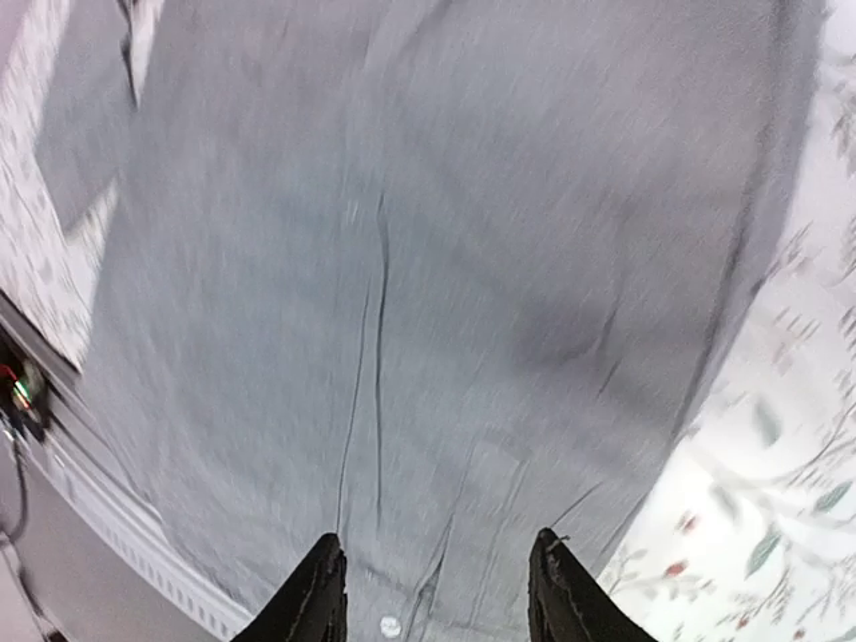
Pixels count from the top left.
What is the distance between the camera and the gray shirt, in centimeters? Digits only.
18.3
